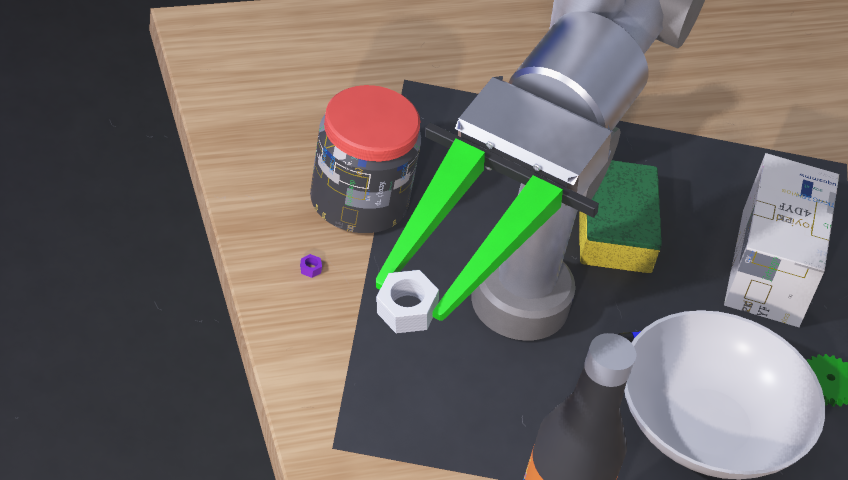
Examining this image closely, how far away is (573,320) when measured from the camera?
1.502 meters

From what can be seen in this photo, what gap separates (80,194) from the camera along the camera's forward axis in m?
2.752

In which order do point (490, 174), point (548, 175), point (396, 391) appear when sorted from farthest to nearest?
1. point (490, 174)
2. point (396, 391)
3. point (548, 175)

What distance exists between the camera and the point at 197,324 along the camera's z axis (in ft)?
8.582

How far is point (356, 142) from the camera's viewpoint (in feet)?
4.801

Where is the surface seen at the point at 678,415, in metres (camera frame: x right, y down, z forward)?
(0.197, 0.136, 1.445)

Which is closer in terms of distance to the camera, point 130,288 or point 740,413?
point 740,413

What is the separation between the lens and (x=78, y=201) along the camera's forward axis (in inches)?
107.96

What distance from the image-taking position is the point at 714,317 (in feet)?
4.824

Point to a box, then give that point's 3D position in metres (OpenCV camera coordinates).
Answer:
[782,240], at (0.288, 0.000, 1.497)

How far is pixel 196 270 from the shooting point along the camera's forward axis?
8.805 ft

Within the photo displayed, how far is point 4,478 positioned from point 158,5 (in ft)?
3.175

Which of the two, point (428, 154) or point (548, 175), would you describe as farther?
point (428, 154)

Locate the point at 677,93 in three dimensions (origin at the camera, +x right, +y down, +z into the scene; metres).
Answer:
(0.233, -0.135, 1.712)

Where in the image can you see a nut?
(407,315)

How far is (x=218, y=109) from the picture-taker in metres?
1.610

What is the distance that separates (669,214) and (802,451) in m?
0.286

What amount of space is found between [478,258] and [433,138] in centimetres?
10.4

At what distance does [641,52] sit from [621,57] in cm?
1.9
